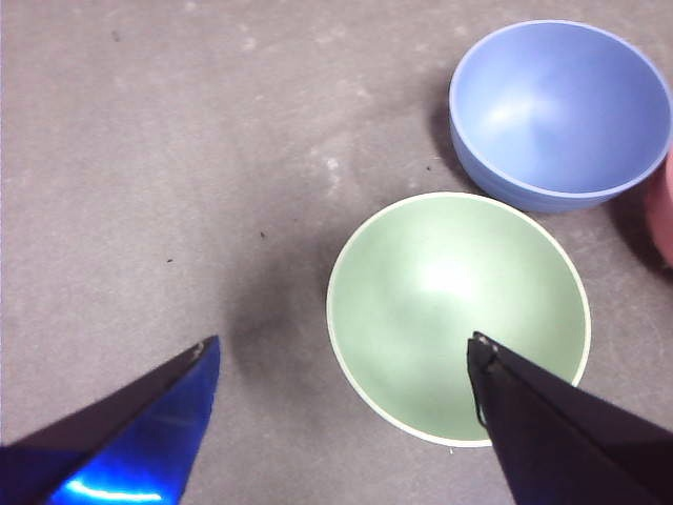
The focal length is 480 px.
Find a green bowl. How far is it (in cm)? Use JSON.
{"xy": [440, 267], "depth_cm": 34.3}
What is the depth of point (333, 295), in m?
0.282
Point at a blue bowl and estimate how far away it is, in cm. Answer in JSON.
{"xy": [559, 107], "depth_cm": 39.2}
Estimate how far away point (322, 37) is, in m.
0.457
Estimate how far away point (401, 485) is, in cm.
30.7
